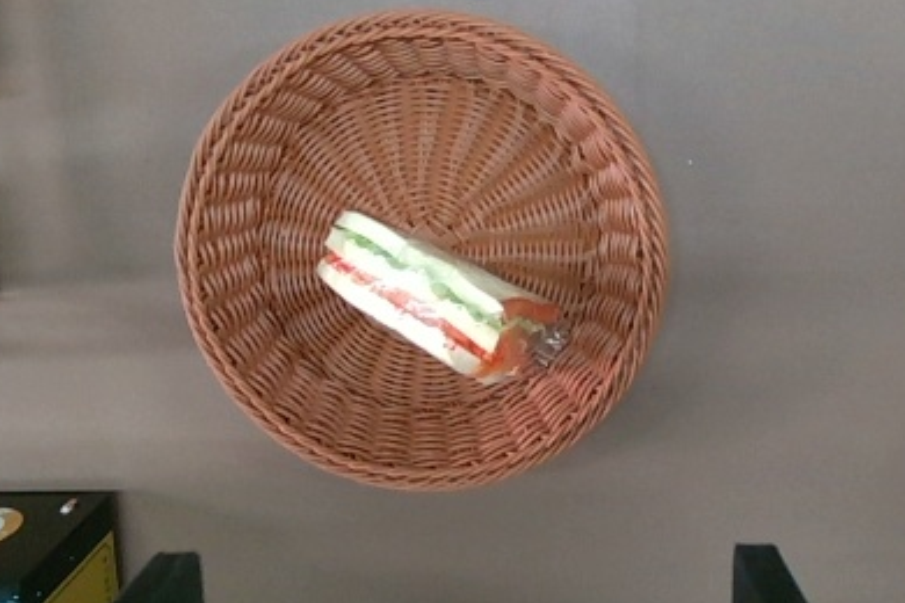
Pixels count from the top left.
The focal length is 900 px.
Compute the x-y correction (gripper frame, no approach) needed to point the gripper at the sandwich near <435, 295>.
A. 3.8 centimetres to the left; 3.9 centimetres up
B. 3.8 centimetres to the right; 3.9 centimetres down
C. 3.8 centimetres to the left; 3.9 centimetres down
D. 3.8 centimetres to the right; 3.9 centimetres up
C
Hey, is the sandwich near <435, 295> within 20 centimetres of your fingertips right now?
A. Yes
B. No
B
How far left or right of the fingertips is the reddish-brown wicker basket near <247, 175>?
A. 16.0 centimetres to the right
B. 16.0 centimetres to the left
B
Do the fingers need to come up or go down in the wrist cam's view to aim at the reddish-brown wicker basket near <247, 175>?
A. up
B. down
A
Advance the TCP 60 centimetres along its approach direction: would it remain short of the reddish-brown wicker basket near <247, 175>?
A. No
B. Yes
A
